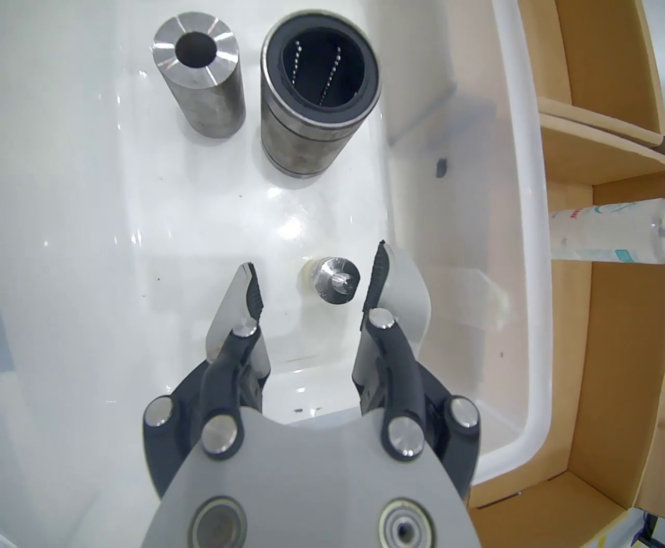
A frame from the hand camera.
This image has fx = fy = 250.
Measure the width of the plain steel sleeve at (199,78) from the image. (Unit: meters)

Somewhere near 0.037 m.

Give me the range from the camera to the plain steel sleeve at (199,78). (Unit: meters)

It's 0.108 m away.

